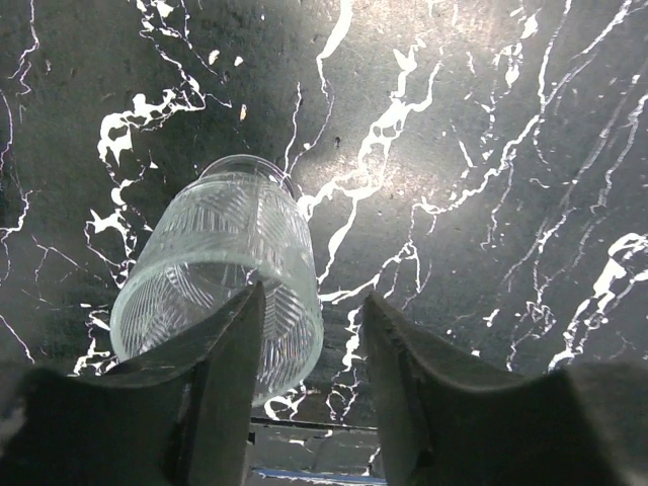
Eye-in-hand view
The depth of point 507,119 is 214 millimetres.
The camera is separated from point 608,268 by 270 millimetres.
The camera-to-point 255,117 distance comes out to 204 millimetres.
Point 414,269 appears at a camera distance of 258 millimetres.
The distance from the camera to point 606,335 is 302 millimetres.
